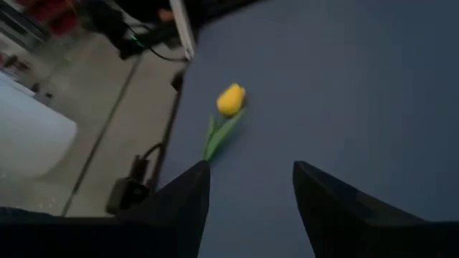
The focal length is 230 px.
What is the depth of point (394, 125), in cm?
23.1
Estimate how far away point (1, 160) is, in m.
1.979
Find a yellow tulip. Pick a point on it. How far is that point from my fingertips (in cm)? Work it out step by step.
Where the fingertips would meet: pixel (254, 170), depth ~ 10.9 cm
Yellow tulip: pixel (229, 99), depth ~ 33.1 cm
Ahead = object depth - fingertip depth = 33.1 - 10.9 = 22.2 cm
Right of the fingertips ~ -1.3 cm
Down from the fingertips ~ -6.2 cm
Distance = sqrt(ahead**2 + right**2 + down**2) = sqrt(22.2**2 + (-1.3)**2 + (-6.2)**2) = 23.1 cm
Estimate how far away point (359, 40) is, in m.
0.310
